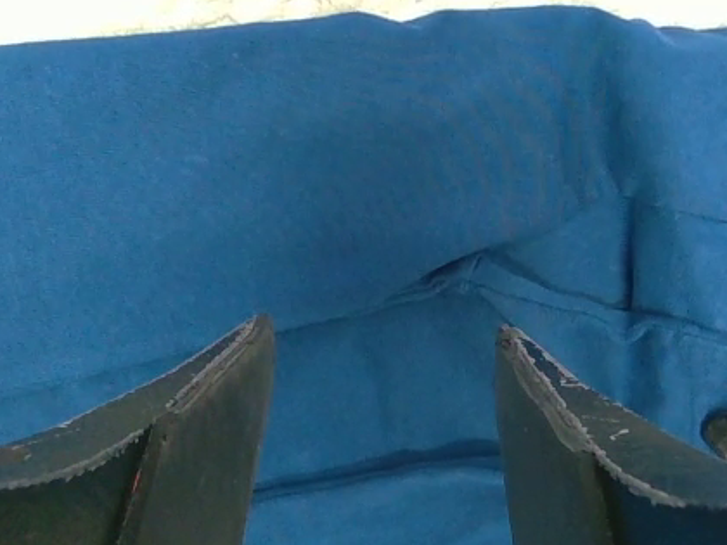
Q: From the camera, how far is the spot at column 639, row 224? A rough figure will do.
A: 252 millimeters
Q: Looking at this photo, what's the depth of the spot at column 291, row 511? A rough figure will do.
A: 239 millimeters
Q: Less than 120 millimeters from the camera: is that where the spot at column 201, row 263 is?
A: no
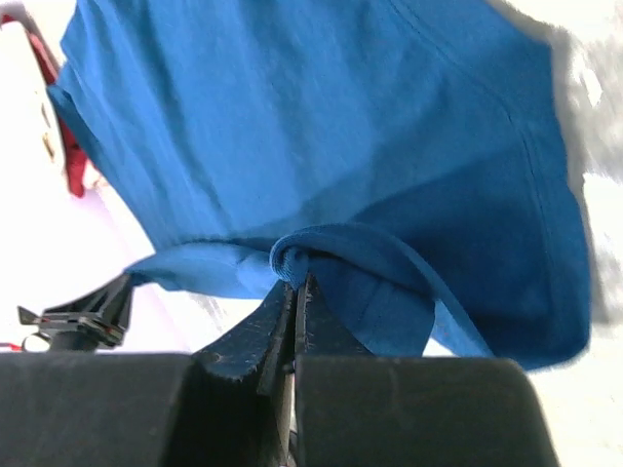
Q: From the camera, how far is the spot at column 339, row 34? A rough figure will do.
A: 175 millimeters
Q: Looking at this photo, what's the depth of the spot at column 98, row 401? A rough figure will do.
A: 31 millimeters
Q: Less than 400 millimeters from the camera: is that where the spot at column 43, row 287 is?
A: no
